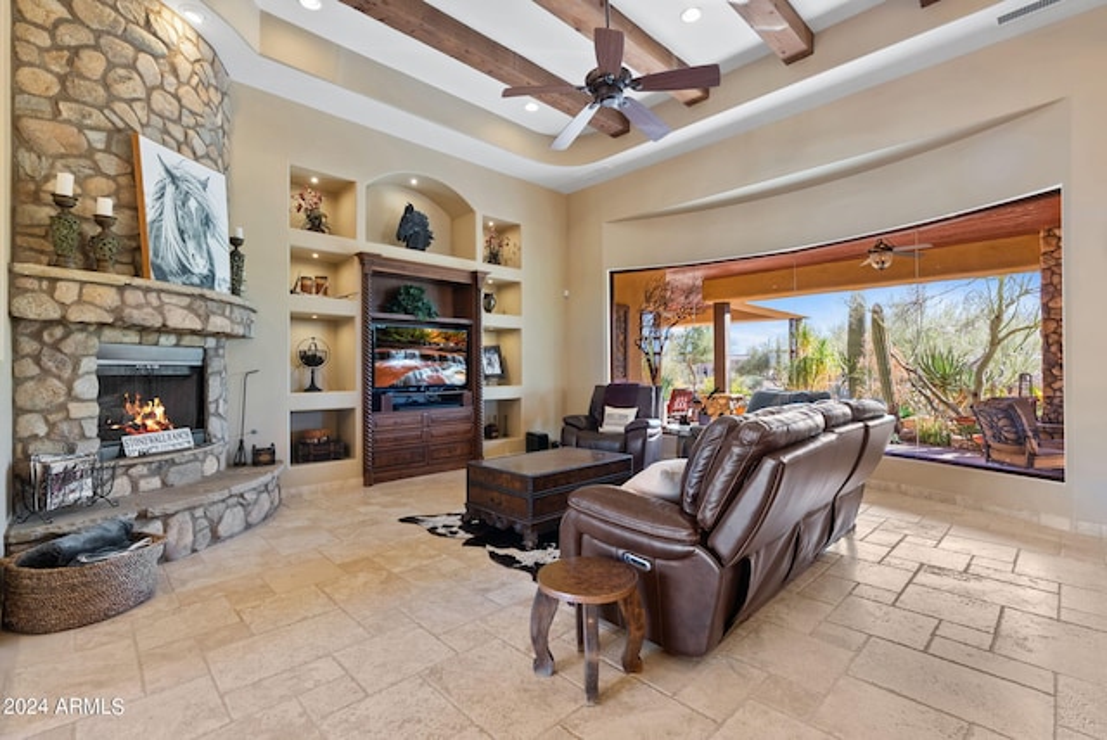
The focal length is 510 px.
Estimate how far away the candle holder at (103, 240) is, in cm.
338.1
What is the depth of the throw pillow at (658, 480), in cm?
244.1
